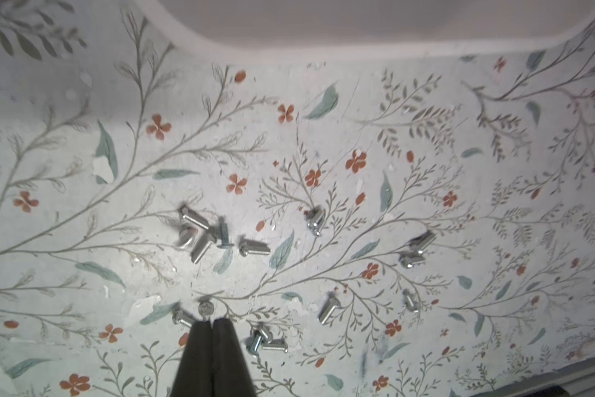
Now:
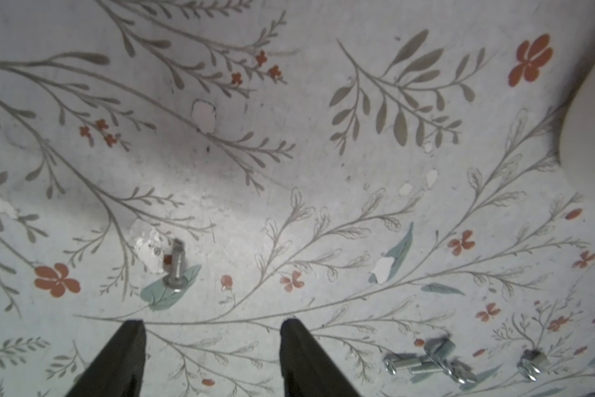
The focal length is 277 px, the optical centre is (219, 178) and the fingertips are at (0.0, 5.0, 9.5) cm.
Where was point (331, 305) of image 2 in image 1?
[79, 215]
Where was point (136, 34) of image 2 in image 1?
out of view
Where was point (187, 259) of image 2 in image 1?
out of view
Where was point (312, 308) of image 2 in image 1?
[62, 222]
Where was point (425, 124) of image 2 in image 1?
[47, 38]
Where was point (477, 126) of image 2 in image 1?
[93, 29]
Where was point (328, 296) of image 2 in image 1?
[70, 207]
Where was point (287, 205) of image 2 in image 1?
out of view
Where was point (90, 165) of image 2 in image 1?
out of view
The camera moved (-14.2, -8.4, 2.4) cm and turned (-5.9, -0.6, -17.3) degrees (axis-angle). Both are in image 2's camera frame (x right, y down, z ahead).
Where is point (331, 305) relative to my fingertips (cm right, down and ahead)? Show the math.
Same point in image 1: (79, 215)
Lens distortion: small
Corrected for the turn = (79, 215) rotated by (5.9, 0.6, 17.3) degrees = (82, 144)
Disparity in x = 82 − 331 = -249 px
Pixels from centre = 82 − 219 = -137 px
Depth = (focal length × move right − pixels from centre × move ahead) / disparity = (277 × (-14.2) − (-137) × 2.4) / (-249) = (-3933.4 − (-328.8)) / (-249) = -3604.6 / (-249) = 14.5 cm
Right of the camera ≈ 5.9 cm
Down from the camera ≈ 6.3 cm
Offset = (right, down, depth) − fingertips = (5.9, 6.3, 14.5) − (0.0, 5.0, 9.5) = (5.9, 1.3, 5.0) cm
Is that point where the fingertips would close? no
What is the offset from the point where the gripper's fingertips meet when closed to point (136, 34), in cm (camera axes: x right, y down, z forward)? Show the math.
Same point in image 1: out of view, so can't triangulate
Depth by eye ≈ 8.7 cm
Right of the camera ≈ -2.6 cm
Down from the camera ≈ -4.2 cm
Offset = (right, down, depth) − fingertips = (-2.6, -4.2, 8.7) − (0.0, 5.0, 9.5) = (-2.6, -9.2, -0.8) cm
Is that point where the fingertips would close? no
